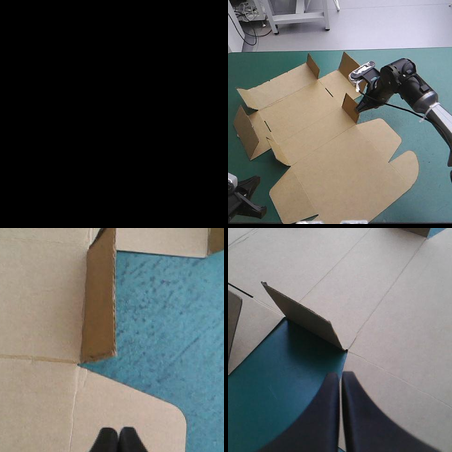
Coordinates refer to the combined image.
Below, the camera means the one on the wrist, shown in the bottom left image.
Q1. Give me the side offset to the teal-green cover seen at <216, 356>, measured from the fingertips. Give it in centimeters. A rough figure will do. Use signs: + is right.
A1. 9

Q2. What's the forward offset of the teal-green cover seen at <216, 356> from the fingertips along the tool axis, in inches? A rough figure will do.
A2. 6

